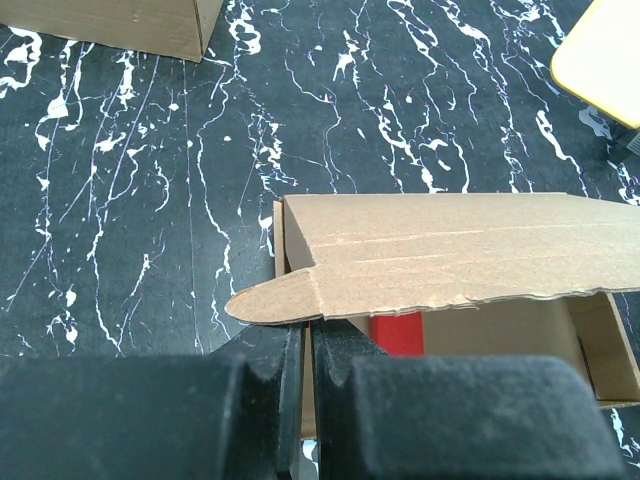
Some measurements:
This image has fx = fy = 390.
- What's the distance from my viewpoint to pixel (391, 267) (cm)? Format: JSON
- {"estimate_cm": 11.7}
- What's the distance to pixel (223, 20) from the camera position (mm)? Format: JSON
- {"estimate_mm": 337}
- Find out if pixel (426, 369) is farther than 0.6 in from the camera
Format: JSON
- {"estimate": true}
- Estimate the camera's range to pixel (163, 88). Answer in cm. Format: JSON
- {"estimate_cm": 29.8}
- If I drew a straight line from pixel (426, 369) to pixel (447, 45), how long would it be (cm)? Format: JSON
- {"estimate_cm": 40.1}
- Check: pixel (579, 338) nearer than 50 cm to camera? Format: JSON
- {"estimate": true}
